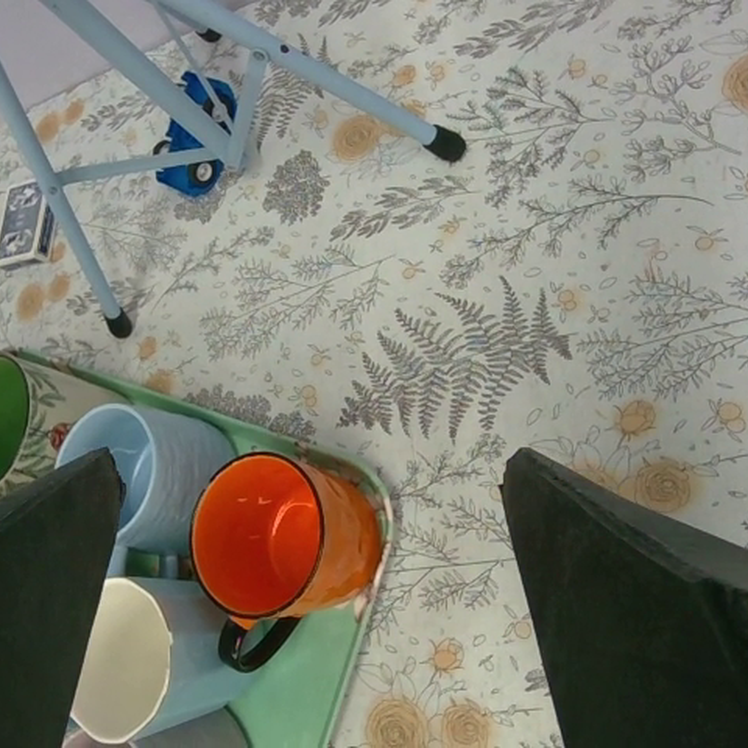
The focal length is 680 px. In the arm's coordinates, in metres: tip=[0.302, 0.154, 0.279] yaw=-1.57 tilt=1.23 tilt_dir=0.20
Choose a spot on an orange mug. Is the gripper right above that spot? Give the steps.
Orange mug: at (285, 529)
Going straight down, the gripper lands at: (553, 540)
Error right in the image: about -0.165 m
Error up in the image: about 0.013 m
Image right, in the arm's axes = (cos(yaw), sin(yaw)) = (cos(-1.57), sin(-1.57)) = (0.001, -1.000)
Image up, in the arm's axes = (-sin(yaw), cos(yaw)) = (1.000, 0.001)
Move = error right * image right + error up * image up = -0.165 * (0.001, -1.000) + 0.013 * (1.000, 0.001) = (0.013, 0.165) m
New position = tip + move = (0.302, 0.154) + (0.013, 0.165) = (0.315, 0.319) m
Distance to move = sqrt(0.013^2 + 0.165^2) = 0.166 m
Lined up (within 0.02 m)? 0.166 >= 0.02, so no
